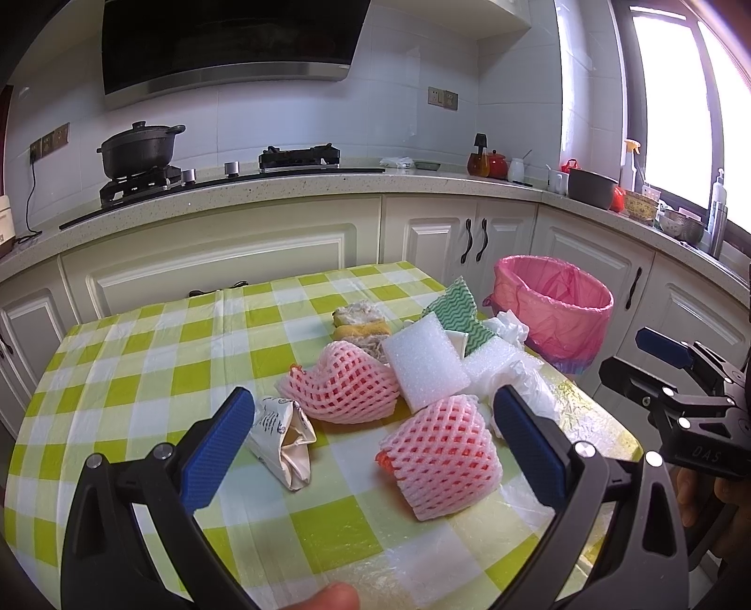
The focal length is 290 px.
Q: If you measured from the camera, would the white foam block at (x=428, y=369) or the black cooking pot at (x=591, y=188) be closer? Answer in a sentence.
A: Between the white foam block at (x=428, y=369) and the black cooking pot at (x=591, y=188), the one closer to the camera is the white foam block.
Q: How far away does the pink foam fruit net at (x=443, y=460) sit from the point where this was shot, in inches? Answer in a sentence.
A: The camera is separated from the pink foam fruit net at (x=443, y=460) by 7.0 inches.
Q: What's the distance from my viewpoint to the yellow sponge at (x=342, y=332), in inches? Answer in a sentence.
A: From the viewpoint of this photo, the yellow sponge at (x=342, y=332) is 13.0 inches away.
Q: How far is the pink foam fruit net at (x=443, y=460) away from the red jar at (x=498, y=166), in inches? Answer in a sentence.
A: The pink foam fruit net at (x=443, y=460) and the red jar at (x=498, y=166) are 49.1 inches apart.
